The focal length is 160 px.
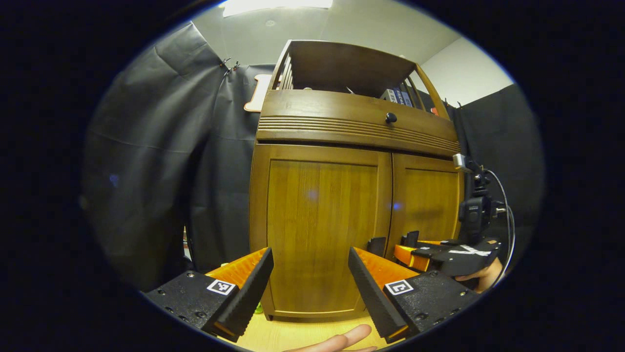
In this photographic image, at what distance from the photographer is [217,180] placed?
23.94 inches

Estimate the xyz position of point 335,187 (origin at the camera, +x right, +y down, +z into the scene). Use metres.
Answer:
(0.039, 0.017, 0.263)

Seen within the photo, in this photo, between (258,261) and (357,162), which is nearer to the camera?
(258,261)

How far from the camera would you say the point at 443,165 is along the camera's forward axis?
0.944ft

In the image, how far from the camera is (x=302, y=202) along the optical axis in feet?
0.83

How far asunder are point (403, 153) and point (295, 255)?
0.31 meters

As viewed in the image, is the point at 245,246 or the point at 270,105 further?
the point at 245,246

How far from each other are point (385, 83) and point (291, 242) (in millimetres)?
807

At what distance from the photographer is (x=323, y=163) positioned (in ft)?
0.86

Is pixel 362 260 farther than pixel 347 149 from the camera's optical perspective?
No

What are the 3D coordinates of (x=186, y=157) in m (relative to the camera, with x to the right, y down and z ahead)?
(-0.459, -0.085, 0.427)

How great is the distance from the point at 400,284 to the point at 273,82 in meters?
0.44

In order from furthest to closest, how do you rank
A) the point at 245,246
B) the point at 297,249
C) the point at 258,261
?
1. the point at 245,246
2. the point at 297,249
3. the point at 258,261

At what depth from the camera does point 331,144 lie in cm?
27.0

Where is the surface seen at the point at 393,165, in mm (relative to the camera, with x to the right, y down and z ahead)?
(158, -27, 276)

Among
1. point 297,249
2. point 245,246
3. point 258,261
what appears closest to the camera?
point 258,261

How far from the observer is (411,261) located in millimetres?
179

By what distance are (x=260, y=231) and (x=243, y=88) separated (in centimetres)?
82.2

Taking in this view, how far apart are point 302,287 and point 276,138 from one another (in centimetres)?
33.1

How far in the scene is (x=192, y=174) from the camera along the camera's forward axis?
0.50m

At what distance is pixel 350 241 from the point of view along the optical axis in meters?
0.26

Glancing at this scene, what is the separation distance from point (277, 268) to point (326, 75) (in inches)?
31.40

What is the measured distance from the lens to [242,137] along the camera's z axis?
655mm
